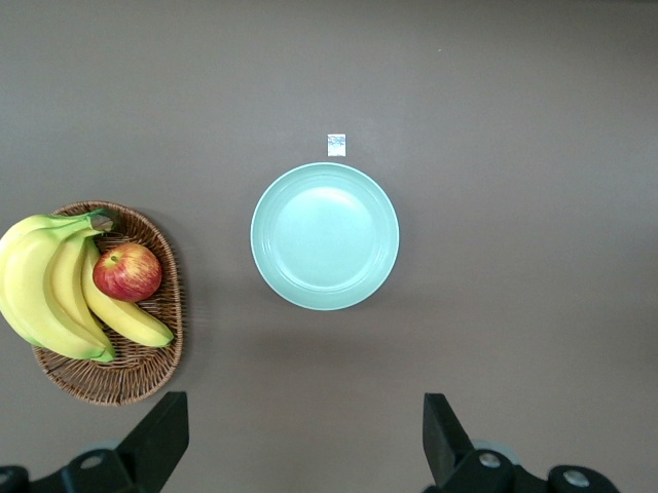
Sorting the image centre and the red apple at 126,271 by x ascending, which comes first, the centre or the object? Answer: the object
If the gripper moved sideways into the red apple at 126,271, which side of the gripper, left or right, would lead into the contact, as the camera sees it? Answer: left
